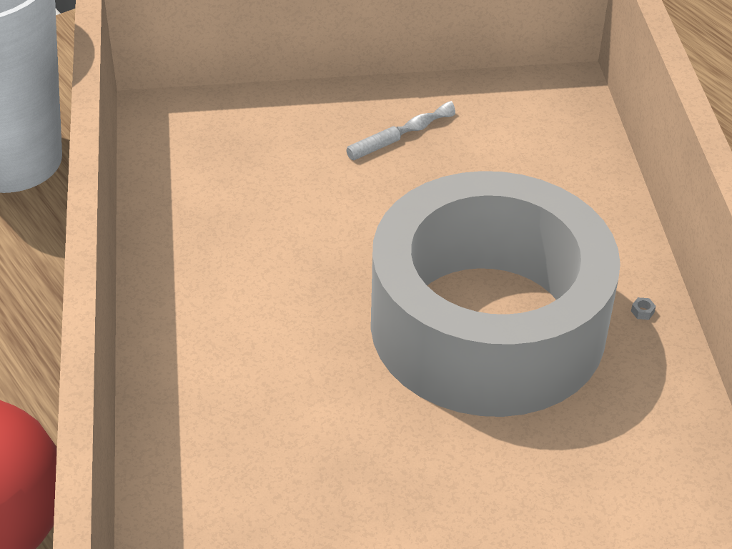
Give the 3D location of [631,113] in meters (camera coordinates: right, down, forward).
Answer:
(0.142, -0.086, 0.758)

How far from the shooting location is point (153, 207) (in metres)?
0.724

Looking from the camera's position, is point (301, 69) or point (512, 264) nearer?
point (512, 264)

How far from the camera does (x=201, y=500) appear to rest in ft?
1.956

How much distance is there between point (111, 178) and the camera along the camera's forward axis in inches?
27.89

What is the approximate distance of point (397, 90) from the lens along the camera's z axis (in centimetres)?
79.5

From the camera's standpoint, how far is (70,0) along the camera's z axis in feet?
7.793

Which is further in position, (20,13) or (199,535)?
(20,13)

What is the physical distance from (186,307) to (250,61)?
176mm

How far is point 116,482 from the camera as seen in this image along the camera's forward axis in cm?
60.2

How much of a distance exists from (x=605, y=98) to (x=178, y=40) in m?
0.238

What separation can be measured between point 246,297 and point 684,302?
0.210m

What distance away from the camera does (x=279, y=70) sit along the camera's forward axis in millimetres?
794

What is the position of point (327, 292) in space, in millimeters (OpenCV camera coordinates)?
(-18, 8, 683)

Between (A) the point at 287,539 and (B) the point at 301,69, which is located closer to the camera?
(A) the point at 287,539

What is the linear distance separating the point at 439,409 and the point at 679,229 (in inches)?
6.19

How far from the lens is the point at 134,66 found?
2.561ft

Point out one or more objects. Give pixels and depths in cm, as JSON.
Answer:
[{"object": "nut", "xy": [643, 304], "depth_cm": 67.7}]
